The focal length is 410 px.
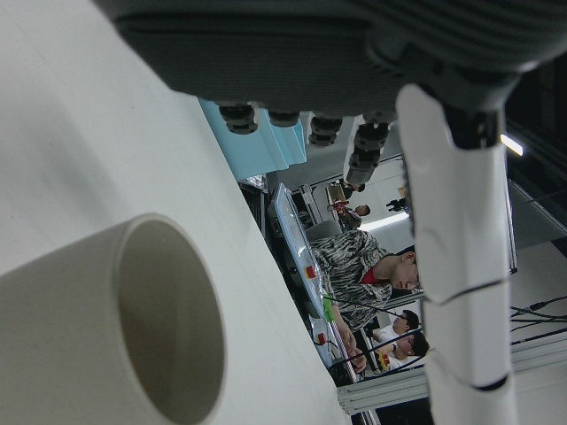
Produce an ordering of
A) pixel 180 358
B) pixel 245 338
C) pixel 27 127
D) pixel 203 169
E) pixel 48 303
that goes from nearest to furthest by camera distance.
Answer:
pixel 48 303
pixel 180 358
pixel 27 127
pixel 245 338
pixel 203 169

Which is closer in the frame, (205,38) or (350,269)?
(205,38)

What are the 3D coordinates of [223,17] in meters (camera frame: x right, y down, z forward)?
(-0.011, -0.034, 0.072)

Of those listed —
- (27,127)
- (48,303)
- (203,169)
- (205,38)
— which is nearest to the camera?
(205,38)

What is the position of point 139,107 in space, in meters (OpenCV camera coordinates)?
(-0.147, -0.105, 0.416)

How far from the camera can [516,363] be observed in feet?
2.705

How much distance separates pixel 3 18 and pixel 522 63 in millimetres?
316

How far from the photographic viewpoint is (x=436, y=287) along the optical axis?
89mm

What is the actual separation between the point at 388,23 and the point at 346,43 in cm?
1.2

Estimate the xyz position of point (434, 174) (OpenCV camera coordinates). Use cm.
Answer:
(2.8, -0.7, 7.8)

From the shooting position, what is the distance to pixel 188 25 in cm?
7.4

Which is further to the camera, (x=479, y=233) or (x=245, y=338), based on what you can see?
(x=245, y=338)

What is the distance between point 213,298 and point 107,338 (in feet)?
0.238

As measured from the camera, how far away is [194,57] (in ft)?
0.263

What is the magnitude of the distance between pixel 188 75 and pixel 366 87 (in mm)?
37

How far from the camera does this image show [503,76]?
6.6 centimetres

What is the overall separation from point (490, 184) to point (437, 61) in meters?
0.025

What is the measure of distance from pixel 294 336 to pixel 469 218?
68.2cm

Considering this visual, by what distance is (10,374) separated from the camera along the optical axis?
0.391 feet

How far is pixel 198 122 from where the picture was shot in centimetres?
57.6

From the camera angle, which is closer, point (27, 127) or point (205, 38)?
point (205, 38)

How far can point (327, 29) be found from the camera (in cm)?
7.2

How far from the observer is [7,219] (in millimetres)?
220
